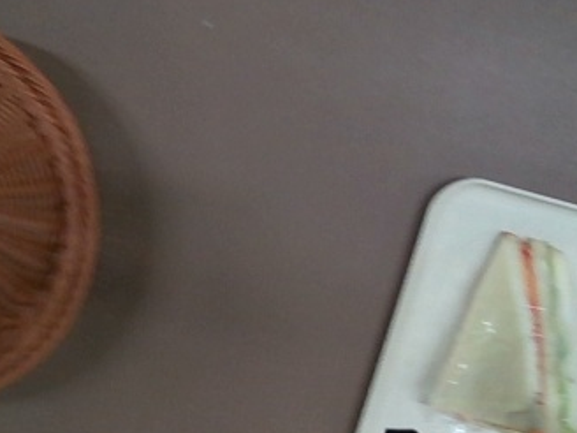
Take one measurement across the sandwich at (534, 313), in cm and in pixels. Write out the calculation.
Actual span ≈ 14.5 cm
Edge pixels: (499, 430), (554, 248)
Span in the image = √((554 − 499)² + (430 − 248)²) = 190 px
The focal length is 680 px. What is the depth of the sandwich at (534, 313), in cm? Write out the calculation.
Depth = focal length × actual span ÷ span in the image = 680 × 14.5 ÷ 190 = 51.9 cm
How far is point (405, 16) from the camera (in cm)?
48.7
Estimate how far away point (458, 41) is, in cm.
48.6
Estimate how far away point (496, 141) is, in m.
0.493
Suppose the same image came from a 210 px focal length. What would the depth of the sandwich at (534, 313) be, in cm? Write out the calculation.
Depth = focal length × actual span ÷ span in the image = 210 × 14.5 ÷ 190 = 16.0 cm
